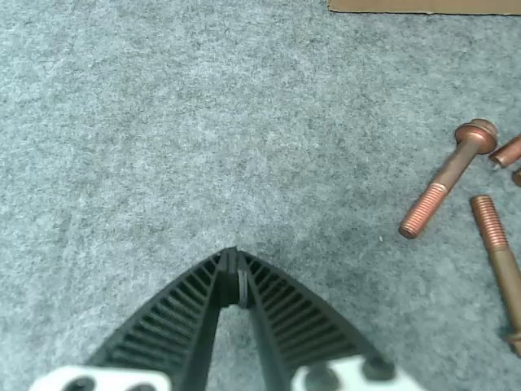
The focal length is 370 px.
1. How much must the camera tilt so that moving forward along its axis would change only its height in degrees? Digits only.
23
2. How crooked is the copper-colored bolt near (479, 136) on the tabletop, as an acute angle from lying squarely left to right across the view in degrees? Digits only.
45
